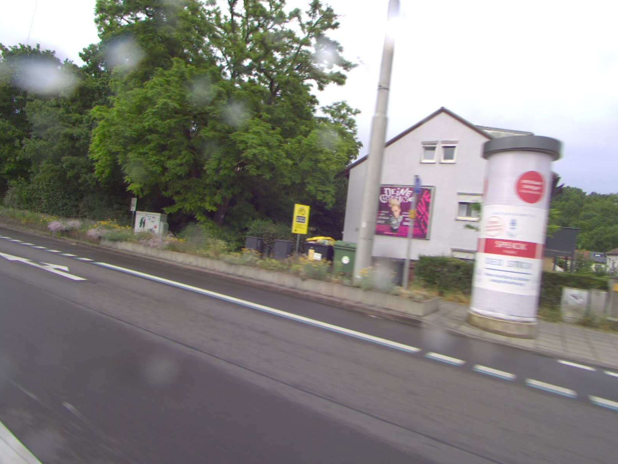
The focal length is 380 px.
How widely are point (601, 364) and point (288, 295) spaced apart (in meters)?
6.81

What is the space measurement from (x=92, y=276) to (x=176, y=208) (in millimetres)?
11742

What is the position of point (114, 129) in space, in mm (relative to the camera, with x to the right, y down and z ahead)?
(-8692, -4377, 17249)

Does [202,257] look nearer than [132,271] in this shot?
No

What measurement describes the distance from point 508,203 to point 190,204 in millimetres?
15809

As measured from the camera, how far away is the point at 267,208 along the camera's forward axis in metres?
24.7

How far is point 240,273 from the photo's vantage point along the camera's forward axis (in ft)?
38.8

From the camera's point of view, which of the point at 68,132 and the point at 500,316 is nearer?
the point at 500,316

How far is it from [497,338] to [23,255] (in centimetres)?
1260

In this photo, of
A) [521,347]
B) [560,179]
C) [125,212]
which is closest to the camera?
[521,347]

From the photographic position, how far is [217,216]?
72.4 ft

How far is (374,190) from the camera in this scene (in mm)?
10717

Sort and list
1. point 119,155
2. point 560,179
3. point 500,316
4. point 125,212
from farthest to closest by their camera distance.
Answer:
point 125,212, point 119,155, point 560,179, point 500,316

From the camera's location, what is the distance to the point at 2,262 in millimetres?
9340

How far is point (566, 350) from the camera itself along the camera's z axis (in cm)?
754

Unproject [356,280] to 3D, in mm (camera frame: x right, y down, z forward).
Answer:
(1283, 1256, 10221)

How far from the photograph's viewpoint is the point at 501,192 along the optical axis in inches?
335

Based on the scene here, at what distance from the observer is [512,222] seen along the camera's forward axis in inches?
327

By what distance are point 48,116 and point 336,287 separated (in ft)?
70.7

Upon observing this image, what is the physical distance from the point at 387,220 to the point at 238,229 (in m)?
8.64

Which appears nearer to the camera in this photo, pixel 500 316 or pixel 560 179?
pixel 500 316

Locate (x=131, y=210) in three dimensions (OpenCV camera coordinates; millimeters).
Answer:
(-10654, -1255, 23094)

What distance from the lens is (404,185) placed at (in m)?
20.4
